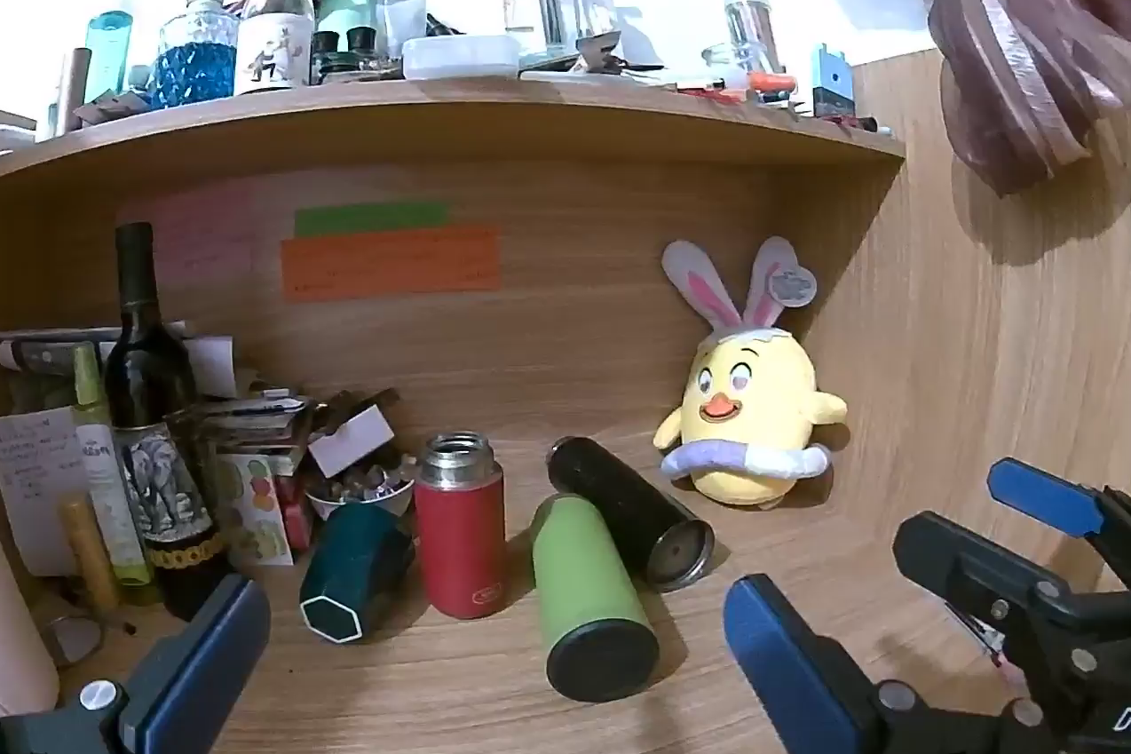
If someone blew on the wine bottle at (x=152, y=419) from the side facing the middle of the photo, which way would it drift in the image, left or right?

left

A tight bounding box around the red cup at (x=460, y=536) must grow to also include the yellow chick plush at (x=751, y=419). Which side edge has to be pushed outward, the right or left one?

right

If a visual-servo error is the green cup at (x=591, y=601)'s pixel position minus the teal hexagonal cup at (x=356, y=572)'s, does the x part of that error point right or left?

right

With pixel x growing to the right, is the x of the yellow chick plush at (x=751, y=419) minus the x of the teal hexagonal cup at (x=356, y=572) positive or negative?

positive

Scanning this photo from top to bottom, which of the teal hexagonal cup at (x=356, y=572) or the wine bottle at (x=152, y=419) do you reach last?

the teal hexagonal cup

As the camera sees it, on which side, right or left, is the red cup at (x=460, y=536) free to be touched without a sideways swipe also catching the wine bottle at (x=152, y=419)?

right

